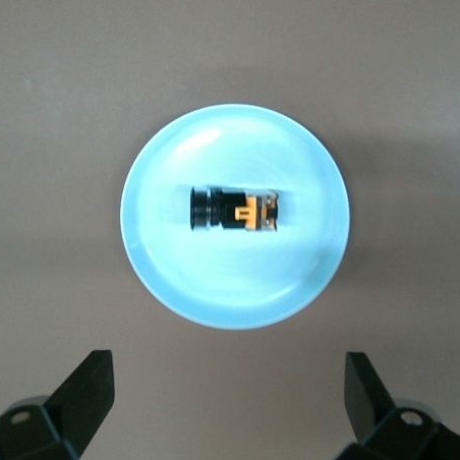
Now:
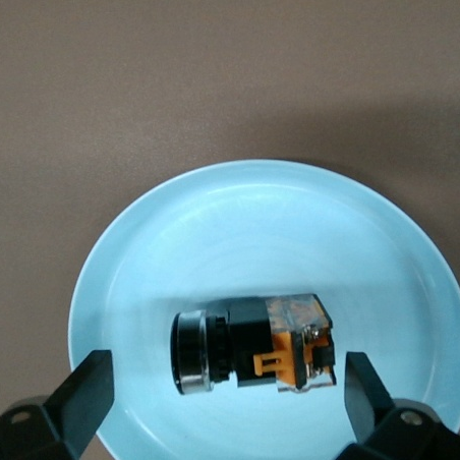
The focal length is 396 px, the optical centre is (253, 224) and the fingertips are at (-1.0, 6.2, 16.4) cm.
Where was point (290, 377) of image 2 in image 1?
[253, 223]
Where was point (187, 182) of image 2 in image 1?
[204, 114]
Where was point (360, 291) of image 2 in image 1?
[293, 186]
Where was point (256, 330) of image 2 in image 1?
[238, 196]
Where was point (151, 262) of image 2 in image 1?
[175, 160]
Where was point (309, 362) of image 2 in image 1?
[264, 216]
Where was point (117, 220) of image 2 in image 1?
[161, 131]
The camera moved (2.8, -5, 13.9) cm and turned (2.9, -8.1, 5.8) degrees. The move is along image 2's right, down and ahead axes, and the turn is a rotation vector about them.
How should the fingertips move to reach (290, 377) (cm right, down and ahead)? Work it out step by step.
Match in image 1: (253, 223)
Lens distortion: small
With the camera's turn undone = (253, 223) rotated by (-2.9, 8.1, -5.8) degrees = (310, 240)
Disparity in y = 240 - 377 = -137 px
Pixels from centre = 240 - 224 = 16 px
Depth = (focal length * move down - pixels from centre * move ahead) / disparity = (396 * (-5) - 16 * 13.9) / (-137) = (-1980 - 222.4) / (-137) = -2202.4 / (-137) = 16.1 cm
Right of the camera = (x - centre x) * depth / focal length = (290 - 253) * 16.1 / 396 = 1.5 cm
Down from the camera = (y - centre y) * depth / focal length = (377 - 224) * 16.1 / 396 = 6.2 cm
Offset = (right, down, depth) - fingertips = (1.5, 6.2, 16.1) - (-1.0, 6.2, 16.4) = (2.5, 0.0, -0.3) cm
Is that point where the fingertips would close? maybe
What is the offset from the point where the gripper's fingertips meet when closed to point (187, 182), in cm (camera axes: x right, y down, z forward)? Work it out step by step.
Match in image 1: (204, 114)
Lens distortion: small
With the camera's turn undone = (204, 114) rotated by (-2.9, 8.1, -5.8) degrees = (251, 139)
Disparity in x = 251 - 187 = 64 px
Pixels from centre = 251 - 253 = -2 px
Depth = (focal length * move right - pixels from centre * move ahead) / disparity = (396 * 2.8 - (-2) * 13.9) / 64 = (1108.8 - (-27.8)) / 64 = 1136.6 / 64 = 17.8 cm
Right of the camera = (x - centre x) * depth / focal length = (187 - 253) * 17.8 / 396 = -3.0 cm
Down from the camera = (y - centre y) * depth / focal length = (182 - 224) * 17.8 / 396 = -1.9 cm
Offset = (right, down, depth) - fingertips = (-3.0, -1.9, 17.8) - (-1.0, 6.2, 16.4) = (-2.0, -8.1, 1.4) cm
Is that point where the fingertips would close? no
